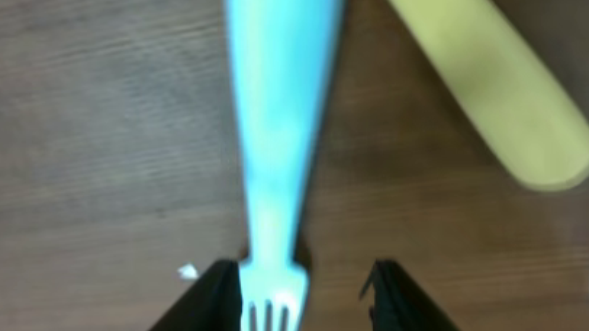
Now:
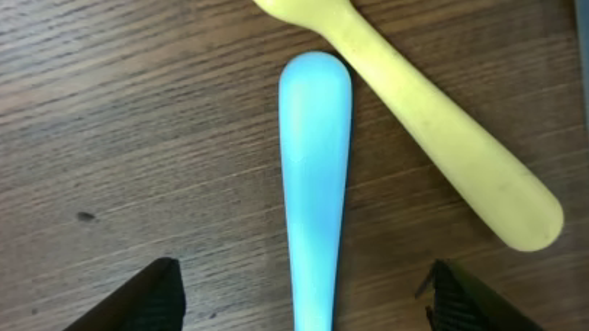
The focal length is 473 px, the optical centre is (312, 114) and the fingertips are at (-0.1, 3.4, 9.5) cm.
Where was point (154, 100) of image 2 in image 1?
out of view
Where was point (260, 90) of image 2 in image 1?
out of view
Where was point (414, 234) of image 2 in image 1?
[408, 154]
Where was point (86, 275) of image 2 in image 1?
out of view
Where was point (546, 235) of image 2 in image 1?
[566, 174]
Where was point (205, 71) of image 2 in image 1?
out of view
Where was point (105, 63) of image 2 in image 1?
out of view
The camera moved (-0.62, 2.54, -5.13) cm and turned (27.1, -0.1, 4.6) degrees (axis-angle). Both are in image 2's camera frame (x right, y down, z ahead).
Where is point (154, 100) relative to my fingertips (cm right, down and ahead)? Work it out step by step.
Match in image 1: out of view, so can't triangulate
Estimated depth ≈ 15.0 cm
Right of the camera = (x - centre x) × depth / focal length = (154 - 312) × 15.0 / 473 = -5.0 cm
Down from the camera = (y - centre y) × depth / focal length = (100 - 114) × 15.0 / 473 = -0.4 cm
Offset = (right, down, depth) - fingertips = (-5.0, -0.4, 15.0) - (-0.1, 3.4, 9.5) = (-4.9, -3.8, 5.5) cm
Between the fingers? no
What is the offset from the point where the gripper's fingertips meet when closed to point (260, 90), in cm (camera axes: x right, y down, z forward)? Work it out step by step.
Match in image 1: out of view, so can't triangulate
Estimated depth ≈ 15.0 cm
Right of the camera = (x - centre x) × depth / focal length = (260 - 312) × 15.0 / 473 = -1.6 cm
Down from the camera = (y - centre y) × depth / focal length = (90 - 114) × 15.0 / 473 = -0.8 cm
Offset = (right, down, depth) - fingertips = (-1.6, -0.8, 15.0) - (-0.1, 3.4, 9.5) = (-1.5, -4.2, 5.5) cm
Between the fingers? no
